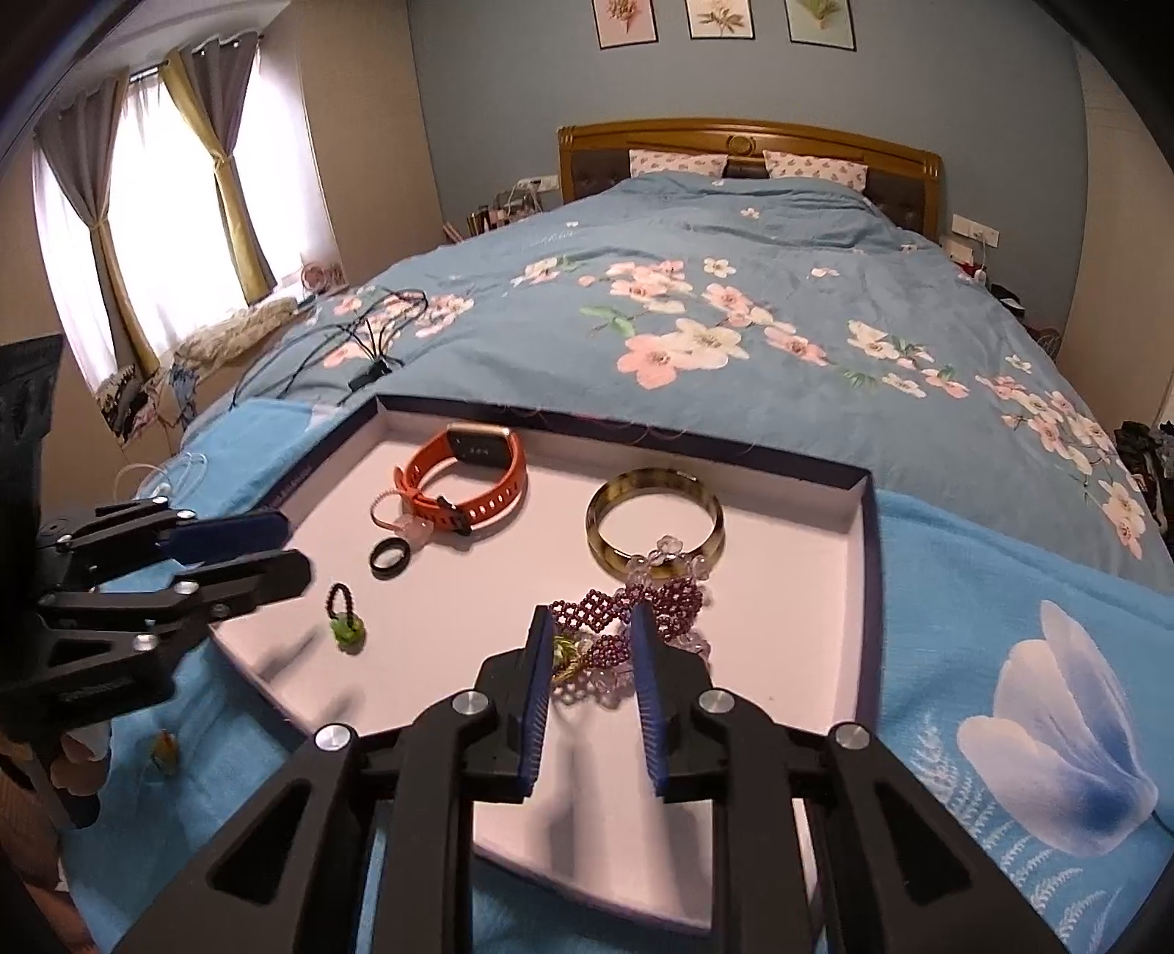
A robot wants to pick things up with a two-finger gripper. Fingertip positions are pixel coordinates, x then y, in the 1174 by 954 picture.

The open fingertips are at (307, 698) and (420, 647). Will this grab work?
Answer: No

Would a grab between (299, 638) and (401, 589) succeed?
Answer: Yes

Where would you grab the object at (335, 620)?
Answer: [[314, 631], [384, 607]]

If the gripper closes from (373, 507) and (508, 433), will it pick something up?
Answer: No

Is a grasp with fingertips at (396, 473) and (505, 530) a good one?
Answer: Yes

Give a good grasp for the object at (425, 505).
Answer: [[382, 518], [539, 469]]

